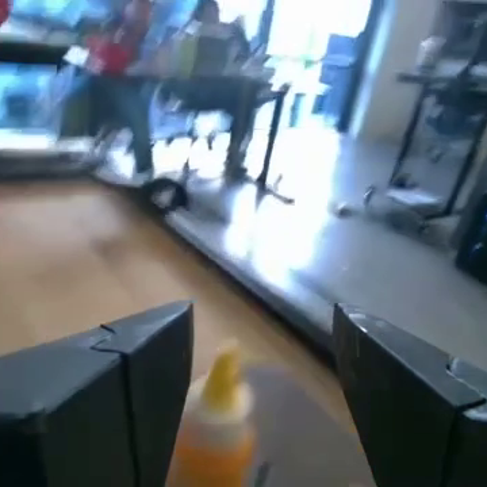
How far is the orange-capped bottle at <218, 420> from the end effector fingertips in cm?
8.3
